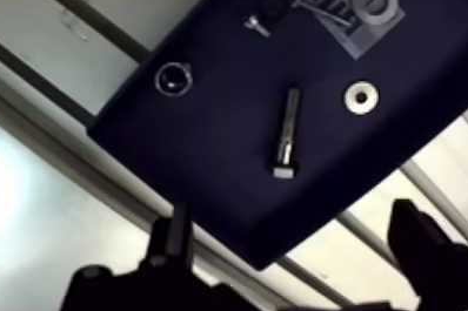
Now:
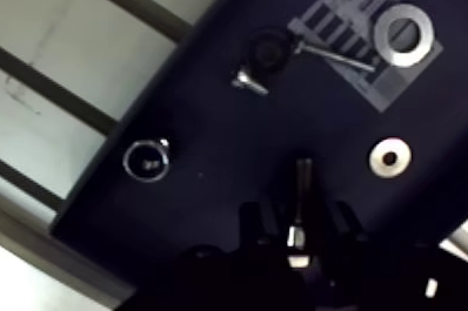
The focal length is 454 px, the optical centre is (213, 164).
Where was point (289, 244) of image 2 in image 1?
[277, 159]
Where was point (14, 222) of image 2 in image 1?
[48, 135]
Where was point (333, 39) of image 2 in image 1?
[321, 0]
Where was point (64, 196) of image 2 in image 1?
[95, 113]
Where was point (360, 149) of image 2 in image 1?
[337, 87]
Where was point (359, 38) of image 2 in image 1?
[341, 0]
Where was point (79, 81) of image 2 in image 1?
[124, 17]
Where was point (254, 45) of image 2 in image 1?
out of view
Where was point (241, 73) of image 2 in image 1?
[252, 18]
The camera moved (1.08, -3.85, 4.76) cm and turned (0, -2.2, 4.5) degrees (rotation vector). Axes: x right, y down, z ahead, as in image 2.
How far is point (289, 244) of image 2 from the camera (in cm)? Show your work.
Same point in image 1: (277, 159)
Lens distortion: small
Without the rotation = (277, 159) rotated by (0, 2.2, -4.5) degrees = (294, 153)
Shift in y = 153 - 244 = -91 px
Pixels from centre = 153 - 164 = -11 px
Depth = (focal length * move down - pixels from centre * move ahead) / shift = (454 * (-3.85) - (-11) * 4.76) / (-91) = (-1747.9 - (-52.36)) / (-91) = -1695.54 / (-91) = 18.6 cm
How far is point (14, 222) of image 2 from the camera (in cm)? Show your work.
Same point in image 1: (48, 135)
Lens distortion: too large to triangulate
Depth by eye ≈ 20.8 cm
